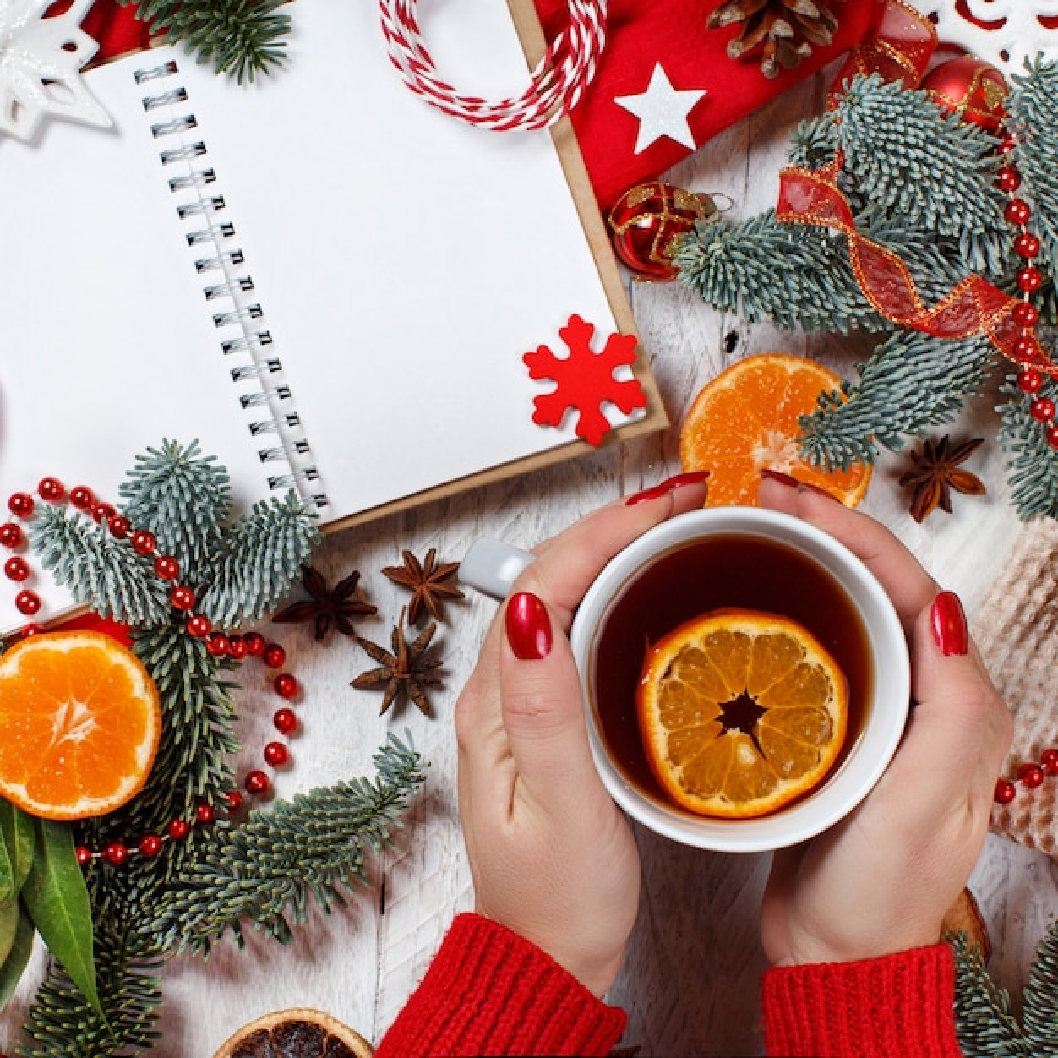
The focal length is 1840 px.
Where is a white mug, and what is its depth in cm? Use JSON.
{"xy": [727, 582], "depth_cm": 51.1}
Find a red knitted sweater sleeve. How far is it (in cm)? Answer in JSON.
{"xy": [499, 1003], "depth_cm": 49.6}
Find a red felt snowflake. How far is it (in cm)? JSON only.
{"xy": [585, 381], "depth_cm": 58.3}
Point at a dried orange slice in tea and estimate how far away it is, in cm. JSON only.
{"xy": [741, 712], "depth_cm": 50.3}
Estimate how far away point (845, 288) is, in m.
0.570
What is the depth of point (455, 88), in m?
0.582
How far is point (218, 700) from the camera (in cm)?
58.4
